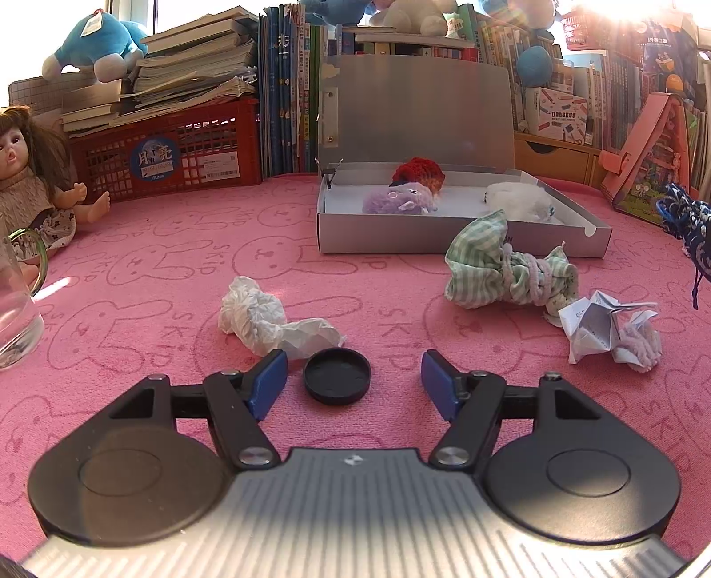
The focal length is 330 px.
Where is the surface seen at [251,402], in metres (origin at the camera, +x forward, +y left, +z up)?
(0.095, 0.032, -0.038)

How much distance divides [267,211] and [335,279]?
180 mm

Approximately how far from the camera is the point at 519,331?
19.0 cm

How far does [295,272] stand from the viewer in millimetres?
254

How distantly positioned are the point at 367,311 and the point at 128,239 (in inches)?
11.95

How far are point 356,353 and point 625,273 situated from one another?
11.48 inches

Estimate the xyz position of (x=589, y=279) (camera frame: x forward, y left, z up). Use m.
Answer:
(0.247, -0.211, 0.000)

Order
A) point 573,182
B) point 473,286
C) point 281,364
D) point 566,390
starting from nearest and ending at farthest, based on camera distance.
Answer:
1. point 566,390
2. point 281,364
3. point 473,286
4. point 573,182

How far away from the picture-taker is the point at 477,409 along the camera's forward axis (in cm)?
8.0

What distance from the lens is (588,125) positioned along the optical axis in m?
0.483

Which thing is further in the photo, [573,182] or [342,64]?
[573,182]

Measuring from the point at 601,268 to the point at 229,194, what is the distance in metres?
0.481

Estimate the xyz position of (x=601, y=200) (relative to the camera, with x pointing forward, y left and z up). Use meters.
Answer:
(0.485, -0.461, 0.148)

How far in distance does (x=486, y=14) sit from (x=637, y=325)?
605 mm

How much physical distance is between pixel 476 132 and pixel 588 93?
299mm

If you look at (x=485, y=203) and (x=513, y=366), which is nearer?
(x=513, y=366)

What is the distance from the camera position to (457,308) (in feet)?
0.698

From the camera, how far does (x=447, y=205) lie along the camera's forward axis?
1.276 feet

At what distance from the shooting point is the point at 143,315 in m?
0.202

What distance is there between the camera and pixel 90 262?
0.274 metres

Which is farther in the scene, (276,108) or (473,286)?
(276,108)

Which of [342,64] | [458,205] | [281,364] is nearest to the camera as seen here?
[281,364]

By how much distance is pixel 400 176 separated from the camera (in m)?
0.383
